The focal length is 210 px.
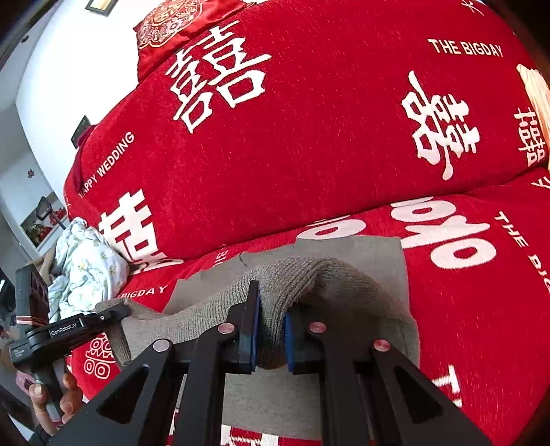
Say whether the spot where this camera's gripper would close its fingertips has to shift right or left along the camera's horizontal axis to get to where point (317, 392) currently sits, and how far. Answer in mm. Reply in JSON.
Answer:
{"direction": "right", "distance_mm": 47}

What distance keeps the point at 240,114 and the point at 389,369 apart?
41.2cm

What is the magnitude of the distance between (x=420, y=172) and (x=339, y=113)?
0.600ft

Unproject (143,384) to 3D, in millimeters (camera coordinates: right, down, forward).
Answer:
(-45, 53, 51)

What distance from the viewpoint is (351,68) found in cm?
26.5

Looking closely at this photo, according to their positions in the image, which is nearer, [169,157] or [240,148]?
[240,148]

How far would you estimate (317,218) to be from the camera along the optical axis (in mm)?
421

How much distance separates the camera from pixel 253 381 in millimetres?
201

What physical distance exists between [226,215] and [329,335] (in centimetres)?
39.6

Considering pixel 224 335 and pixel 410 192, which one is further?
pixel 410 192

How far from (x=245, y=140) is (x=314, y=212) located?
193 millimetres

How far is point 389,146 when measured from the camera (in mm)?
297

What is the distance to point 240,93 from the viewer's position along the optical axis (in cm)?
33.2

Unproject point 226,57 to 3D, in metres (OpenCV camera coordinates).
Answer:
(-0.087, -0.357, 0.306)

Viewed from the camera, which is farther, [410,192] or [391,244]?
[410,192]

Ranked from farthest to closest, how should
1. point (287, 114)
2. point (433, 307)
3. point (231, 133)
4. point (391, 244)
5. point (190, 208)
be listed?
point (190, 208) → point (231, 133) → point (287, 114) → point (391, 244) → point (433, 307)

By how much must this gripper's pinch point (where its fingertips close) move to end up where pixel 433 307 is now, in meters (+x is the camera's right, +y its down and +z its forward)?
(0.188, 0.048, 0.050)

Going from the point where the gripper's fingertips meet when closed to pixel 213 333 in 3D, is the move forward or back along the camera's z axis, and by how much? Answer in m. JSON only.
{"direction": "back", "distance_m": 0.055}

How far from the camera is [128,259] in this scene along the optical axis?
2.038 ft

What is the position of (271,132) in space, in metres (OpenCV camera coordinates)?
(0.002, -0.181, 0.345)

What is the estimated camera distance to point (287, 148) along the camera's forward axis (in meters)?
0.35

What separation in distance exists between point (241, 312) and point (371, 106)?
367 mm

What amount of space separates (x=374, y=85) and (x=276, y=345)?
0.40 meters

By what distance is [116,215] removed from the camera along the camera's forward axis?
57.5 centimetres

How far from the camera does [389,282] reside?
9.10 inches

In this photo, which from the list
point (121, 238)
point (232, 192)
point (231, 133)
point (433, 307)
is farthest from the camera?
point (121, 238)

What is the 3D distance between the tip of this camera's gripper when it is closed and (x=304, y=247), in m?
0.25
